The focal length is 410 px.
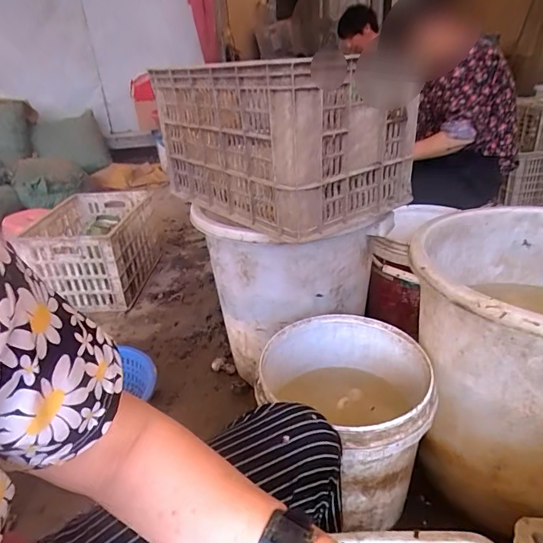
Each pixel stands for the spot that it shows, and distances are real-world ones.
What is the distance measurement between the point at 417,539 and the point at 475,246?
0.649m

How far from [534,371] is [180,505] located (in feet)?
1.646

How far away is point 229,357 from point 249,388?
15.6 centimetres

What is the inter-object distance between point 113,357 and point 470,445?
661mm

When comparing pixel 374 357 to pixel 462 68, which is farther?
pixel 462 68

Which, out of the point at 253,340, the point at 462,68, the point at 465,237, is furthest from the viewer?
the point at 462,68

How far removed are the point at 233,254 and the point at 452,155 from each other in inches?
42.69

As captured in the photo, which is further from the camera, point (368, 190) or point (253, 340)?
point (253, 340)

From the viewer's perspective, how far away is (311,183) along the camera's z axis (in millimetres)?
712

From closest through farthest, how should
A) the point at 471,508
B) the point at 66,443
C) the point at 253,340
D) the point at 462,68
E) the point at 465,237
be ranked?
1. the point at 66,443
2. the point at 471,508
3. the point at 465,237
4. the point at 253,340
5. the point at 462,68

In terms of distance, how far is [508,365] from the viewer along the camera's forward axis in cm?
58.7

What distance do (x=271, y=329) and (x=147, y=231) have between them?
3.782 feet

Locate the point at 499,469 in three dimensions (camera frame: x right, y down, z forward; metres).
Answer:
(0.381, 0.332, 0.690)

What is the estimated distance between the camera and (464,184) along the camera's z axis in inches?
53.49

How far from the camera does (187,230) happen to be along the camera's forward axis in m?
2.353

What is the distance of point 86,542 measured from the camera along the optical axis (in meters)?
0.395

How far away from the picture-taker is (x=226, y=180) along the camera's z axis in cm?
85.0

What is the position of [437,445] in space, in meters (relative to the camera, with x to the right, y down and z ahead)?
(0.322, 0.337, 0.798)

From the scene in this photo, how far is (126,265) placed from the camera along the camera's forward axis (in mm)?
1619

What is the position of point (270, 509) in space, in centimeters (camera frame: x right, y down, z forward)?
(-0.1, 18.3, 31.7)

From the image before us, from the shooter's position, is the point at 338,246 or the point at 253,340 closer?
the point at 338,246

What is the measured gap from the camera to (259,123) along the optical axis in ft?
2.307

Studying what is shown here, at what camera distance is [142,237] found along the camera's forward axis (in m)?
1.880
